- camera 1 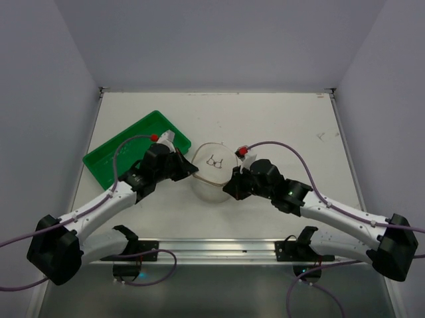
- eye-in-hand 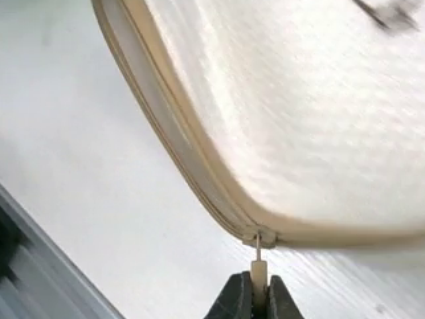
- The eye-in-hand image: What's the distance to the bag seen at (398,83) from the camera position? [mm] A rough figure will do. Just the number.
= 133
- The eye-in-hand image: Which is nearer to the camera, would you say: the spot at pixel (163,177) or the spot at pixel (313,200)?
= spot at pixel (313,200)
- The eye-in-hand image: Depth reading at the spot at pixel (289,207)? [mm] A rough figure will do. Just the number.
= 143
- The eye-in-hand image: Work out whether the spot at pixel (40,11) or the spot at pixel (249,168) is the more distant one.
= spot at pixel (40,11)
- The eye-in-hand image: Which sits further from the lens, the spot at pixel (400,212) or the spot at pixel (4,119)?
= spot at pixel (4,119)
